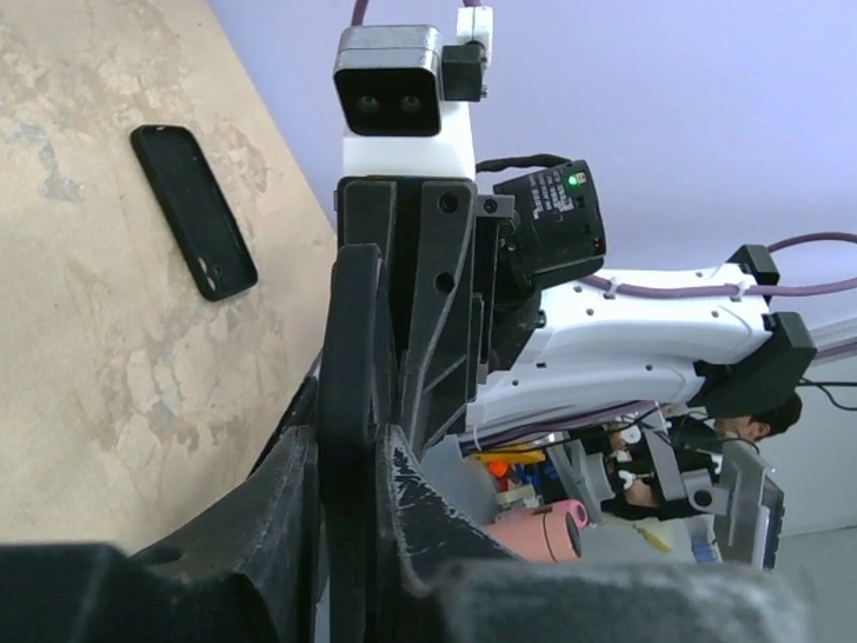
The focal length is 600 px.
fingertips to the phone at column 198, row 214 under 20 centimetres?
no
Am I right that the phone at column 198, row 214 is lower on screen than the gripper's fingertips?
no
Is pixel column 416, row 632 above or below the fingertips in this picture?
below
